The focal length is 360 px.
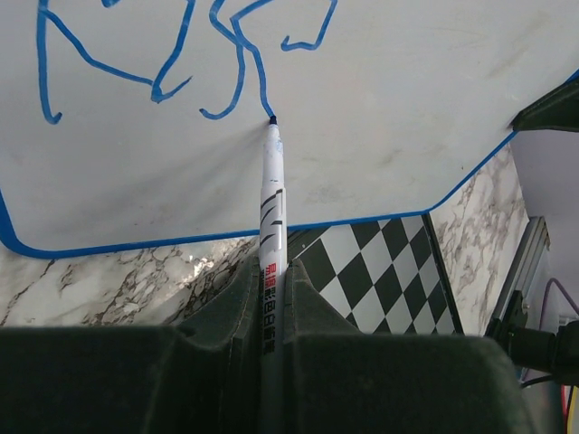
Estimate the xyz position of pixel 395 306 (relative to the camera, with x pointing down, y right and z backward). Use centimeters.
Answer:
(8.0, 9.8, -33.4)

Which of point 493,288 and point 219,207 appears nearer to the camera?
point 219,207

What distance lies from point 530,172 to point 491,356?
797 millimetres

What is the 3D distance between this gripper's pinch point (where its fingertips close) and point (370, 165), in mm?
95

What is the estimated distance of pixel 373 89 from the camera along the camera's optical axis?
15.6 cm

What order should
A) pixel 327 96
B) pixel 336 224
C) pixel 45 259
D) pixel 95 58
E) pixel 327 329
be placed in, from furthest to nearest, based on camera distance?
pixel 336 224, pixel 45 259, pixel 327 96, pixel 95 58, pixel 327 329

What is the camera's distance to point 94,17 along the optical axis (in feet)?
0.302

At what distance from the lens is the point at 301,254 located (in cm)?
25.6

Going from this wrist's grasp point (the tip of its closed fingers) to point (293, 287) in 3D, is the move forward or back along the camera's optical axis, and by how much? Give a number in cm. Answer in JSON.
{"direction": "back", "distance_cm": 4.8}

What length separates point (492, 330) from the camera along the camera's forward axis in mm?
563

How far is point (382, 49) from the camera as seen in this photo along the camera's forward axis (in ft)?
0.456

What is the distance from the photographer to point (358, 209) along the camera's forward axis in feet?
0.824

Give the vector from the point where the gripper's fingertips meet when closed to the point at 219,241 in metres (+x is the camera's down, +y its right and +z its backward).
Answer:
(-0.005, -0.041, -0.085)

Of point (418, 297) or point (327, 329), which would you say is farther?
point (418, 297)

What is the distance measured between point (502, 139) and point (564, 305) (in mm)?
813

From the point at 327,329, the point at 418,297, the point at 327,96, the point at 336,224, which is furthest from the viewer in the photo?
the point at 418,297

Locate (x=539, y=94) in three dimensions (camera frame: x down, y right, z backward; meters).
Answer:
(-0.079, 0.154, -0.218)

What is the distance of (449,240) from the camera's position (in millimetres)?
461

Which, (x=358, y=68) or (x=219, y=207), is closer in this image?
(x=358, y=68)

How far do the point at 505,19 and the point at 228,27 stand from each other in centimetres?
12.3

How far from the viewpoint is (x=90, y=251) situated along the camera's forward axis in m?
0.175

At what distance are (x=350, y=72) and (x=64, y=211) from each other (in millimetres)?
130

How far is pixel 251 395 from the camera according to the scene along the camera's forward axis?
6.8 centimetres

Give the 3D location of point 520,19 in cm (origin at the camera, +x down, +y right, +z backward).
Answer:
(-8.9, 10.1, -15.5)

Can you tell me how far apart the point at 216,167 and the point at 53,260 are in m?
0.095

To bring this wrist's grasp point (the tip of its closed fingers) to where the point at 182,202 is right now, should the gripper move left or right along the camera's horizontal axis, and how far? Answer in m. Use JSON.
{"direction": "left", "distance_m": 0.046}

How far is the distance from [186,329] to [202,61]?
0.281ft
